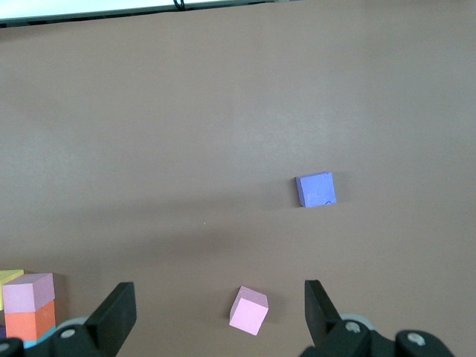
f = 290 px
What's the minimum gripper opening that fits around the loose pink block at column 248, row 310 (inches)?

I'd estimate 2.7 inches.

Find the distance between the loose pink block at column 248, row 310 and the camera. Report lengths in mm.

It's about 563 millimeters away.

